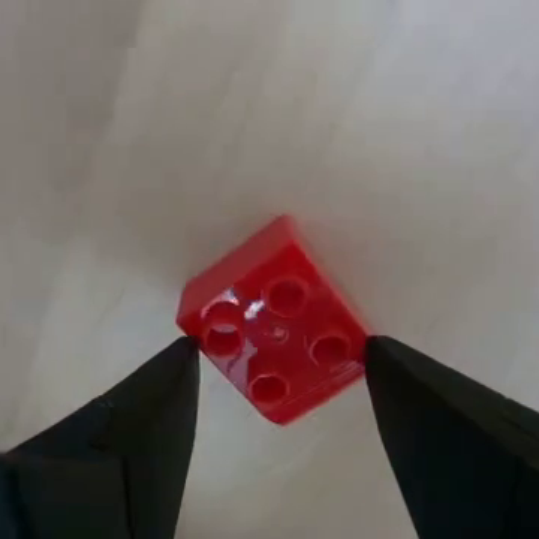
- In which direction and by how much should the end effector translate sideways to align with the red four-stud block at <274, 340>?
- It's 0.3 cm left.
